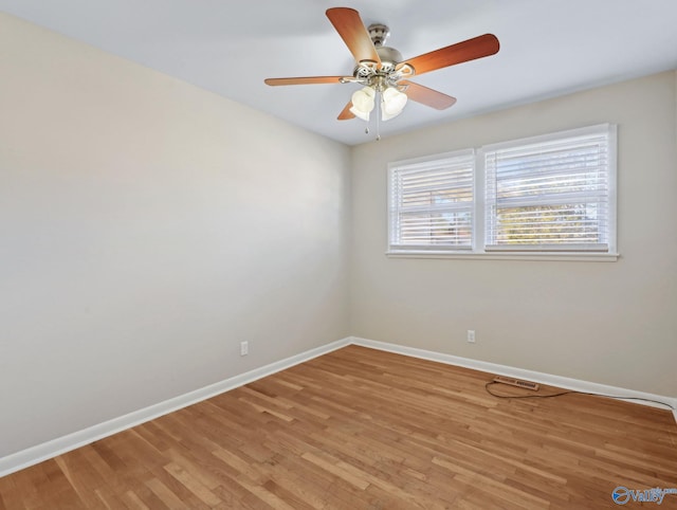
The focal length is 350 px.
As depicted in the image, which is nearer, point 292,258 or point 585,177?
point 585,177

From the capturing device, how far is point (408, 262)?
13.0 feet

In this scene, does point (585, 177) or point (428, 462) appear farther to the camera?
point (585, 177)

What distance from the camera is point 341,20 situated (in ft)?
5.02

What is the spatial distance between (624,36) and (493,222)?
1.64m

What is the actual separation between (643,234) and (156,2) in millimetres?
3634

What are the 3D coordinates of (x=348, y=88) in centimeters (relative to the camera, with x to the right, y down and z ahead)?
(8, -134, 282)

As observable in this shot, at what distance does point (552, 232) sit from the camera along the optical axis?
308 cm

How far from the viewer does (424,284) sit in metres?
3.86

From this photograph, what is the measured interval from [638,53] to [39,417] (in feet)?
14.5

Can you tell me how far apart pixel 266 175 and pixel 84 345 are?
79.3 inches

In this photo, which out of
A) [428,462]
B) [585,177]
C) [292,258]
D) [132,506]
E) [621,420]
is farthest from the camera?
[292,258]

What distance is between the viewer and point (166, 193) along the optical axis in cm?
264

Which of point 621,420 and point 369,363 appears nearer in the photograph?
point 621,420

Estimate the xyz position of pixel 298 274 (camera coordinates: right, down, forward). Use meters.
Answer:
(-0.43, 0.21, 3.77)

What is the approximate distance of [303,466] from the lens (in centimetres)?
200

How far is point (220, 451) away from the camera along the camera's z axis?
7.02 ft

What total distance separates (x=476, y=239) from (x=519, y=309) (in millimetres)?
770

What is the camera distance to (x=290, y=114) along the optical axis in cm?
341

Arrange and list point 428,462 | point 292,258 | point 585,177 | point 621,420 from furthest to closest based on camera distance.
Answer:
1. point 292,258
2. point 585,177
3. point 621,420
4. point 428,462

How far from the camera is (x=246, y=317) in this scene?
10.6ft

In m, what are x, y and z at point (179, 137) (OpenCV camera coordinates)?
(-1.23, -0.91, 2.71)

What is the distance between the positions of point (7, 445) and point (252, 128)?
2.79 metres
